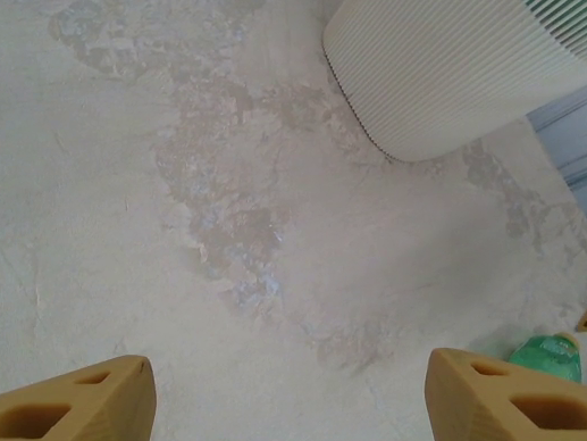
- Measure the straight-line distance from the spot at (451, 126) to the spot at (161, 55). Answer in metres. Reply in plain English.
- The straight-line distance between the spot at (451, 126) and the spot at (161, 55) is 0.283 meters.
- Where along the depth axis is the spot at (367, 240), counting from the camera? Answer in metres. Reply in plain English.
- The distance between the lens and the spot at (367, 240) is 0.433 meters.
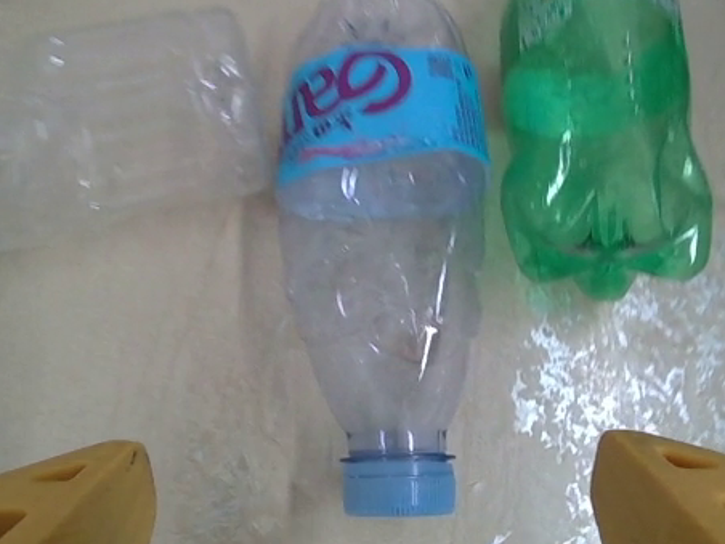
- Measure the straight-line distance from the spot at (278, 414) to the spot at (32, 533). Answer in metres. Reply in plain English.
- The straight-line distance between the spot at (278, 414) and the spot at (32, 533) is 0.142 meters.
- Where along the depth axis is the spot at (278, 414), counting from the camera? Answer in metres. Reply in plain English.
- The distance between the lens and the spot at (278, 414) is 0.208 meters.
